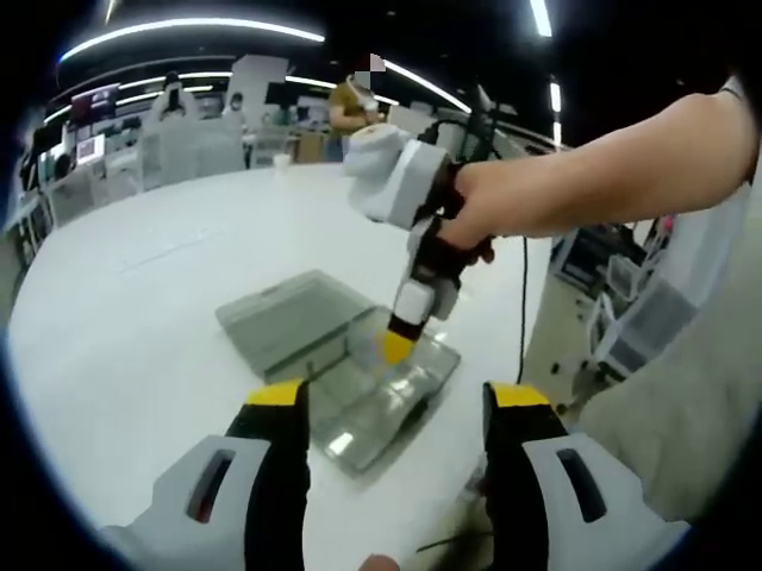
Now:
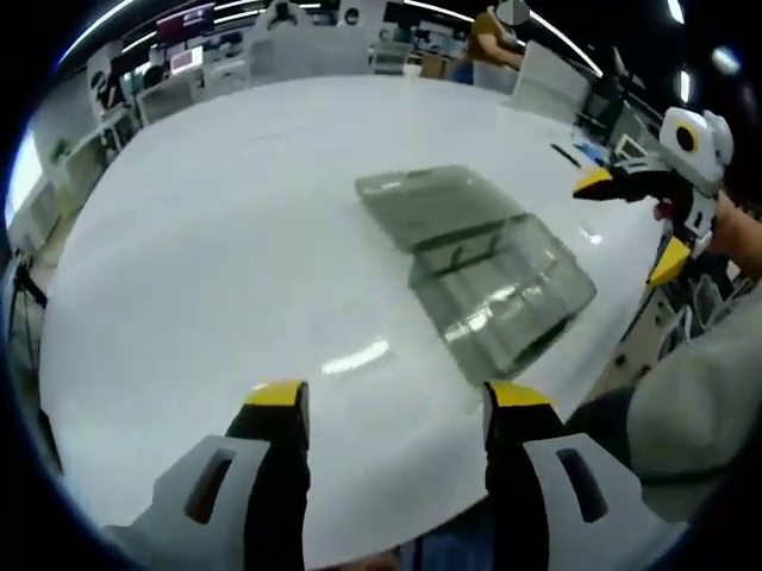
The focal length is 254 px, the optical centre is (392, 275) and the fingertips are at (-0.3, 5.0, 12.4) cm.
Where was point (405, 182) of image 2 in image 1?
[260, 302]
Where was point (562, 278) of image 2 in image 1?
[423, 357]
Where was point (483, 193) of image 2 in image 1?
[331, 297]
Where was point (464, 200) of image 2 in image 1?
[313, 309]
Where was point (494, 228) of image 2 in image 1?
[340, 333]
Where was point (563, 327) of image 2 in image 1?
[427, 404]
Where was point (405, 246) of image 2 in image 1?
[259, 371]
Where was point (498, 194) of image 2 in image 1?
[345, 294]
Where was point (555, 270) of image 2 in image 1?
[414, 351]
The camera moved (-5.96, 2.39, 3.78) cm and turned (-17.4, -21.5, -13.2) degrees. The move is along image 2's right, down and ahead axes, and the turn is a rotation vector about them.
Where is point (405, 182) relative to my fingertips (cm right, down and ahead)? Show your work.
Match in image 1: (260, 302)
Lens distortion: too large to triangulate
Estimated depth ≈ 28.5 cm
Right of the camera ≈ 1.5 cm
Down from the camera ≈ -11.0 cm
From the fingertips = (right, down, depth) - fingertips = (1.5, -11.0, 28.5) - (-0.3, 5.0, 12.4) = (1.8, -16.0, 16.1) cm
Between the fingers? no
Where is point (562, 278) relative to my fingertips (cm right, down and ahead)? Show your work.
Match in image 1: (423, 357)
Lens distortion: too large to triangulate
Estimated depth ≈ 23.3 cm
Right of the camera ≈ 18.7 cm
Down from the camera ≈ 0.4 cm
From the fingertips = (right, down, depth) - fingertips = (18.7, 0.4, 23.3) - (-0.3, 5.0, 12.4) = (19.0, -4.6, 10.9) cm
Between the fingers? no
